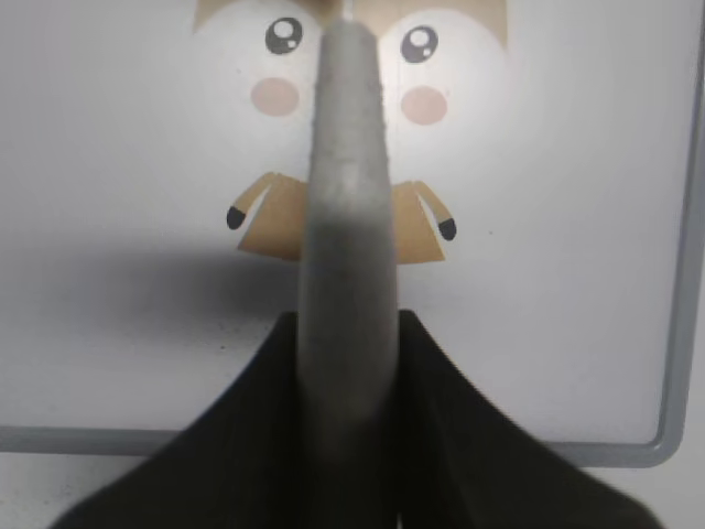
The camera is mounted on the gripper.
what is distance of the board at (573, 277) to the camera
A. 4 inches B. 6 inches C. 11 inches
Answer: B
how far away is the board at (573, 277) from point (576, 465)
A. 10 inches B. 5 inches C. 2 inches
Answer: C
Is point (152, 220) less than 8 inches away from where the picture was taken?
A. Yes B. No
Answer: A
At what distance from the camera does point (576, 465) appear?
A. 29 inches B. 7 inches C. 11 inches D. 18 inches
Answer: B
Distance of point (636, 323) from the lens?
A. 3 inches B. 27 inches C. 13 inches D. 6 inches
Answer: D
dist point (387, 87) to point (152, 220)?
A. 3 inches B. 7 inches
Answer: A
